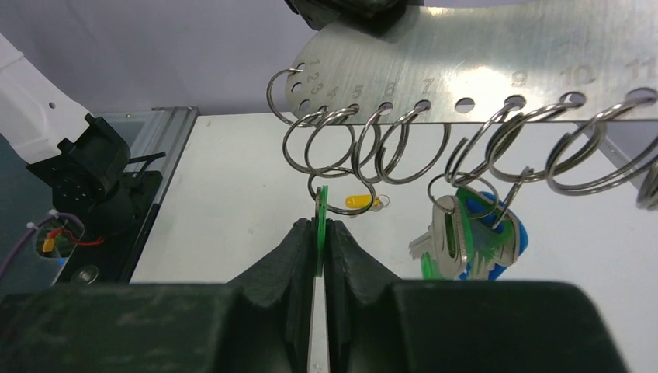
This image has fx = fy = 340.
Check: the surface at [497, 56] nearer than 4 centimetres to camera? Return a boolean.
False
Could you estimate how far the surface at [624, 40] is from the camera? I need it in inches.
2.6
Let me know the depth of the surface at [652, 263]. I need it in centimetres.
40.6
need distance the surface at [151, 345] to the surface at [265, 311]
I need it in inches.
0.6
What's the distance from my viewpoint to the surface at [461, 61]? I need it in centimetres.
8.3
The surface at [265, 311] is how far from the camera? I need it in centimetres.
4.3
